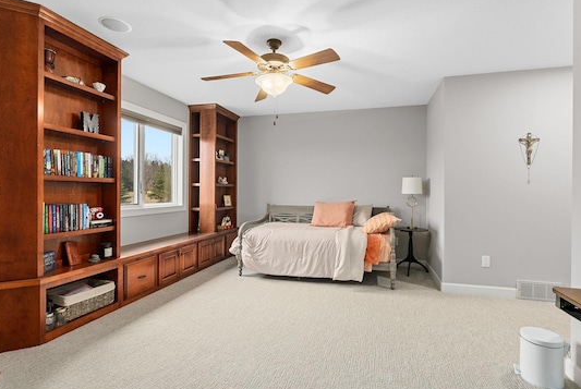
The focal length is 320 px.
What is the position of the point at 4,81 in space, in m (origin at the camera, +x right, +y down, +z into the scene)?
(-2.09, -0.83, 2.34)

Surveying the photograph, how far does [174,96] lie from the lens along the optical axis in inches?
186

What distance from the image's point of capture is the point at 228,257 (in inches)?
216

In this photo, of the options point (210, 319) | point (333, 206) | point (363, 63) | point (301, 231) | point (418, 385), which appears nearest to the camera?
point (418, 385)

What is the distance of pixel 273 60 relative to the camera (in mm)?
2701

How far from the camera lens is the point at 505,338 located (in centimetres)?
256

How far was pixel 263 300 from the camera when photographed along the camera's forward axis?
3481 mm

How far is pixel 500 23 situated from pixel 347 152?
10.4 feet

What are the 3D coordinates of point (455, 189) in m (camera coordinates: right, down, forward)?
(1.94, -0.06, 3.78)

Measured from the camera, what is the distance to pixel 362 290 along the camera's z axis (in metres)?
3.87

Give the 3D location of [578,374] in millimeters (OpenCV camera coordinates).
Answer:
(1756, 1098, 1934)

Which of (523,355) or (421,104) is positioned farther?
(421,104)

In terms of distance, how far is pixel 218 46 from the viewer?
3.04 metres

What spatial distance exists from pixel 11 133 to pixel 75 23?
1.05m

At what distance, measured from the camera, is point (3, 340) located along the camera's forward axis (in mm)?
2278

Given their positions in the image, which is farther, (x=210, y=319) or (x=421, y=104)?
(x=421, y=104)

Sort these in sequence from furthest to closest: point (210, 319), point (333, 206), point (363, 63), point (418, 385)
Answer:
point (333, 206)
point (363, 63)
point (210, 319)
point (418, 385)

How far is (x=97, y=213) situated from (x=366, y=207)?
151 inches

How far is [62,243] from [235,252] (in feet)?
6.95

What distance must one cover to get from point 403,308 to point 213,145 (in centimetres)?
365

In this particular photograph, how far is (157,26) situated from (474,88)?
11.1 feet

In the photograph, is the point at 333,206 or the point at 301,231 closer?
the point at 301,231

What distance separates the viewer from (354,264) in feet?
13.0
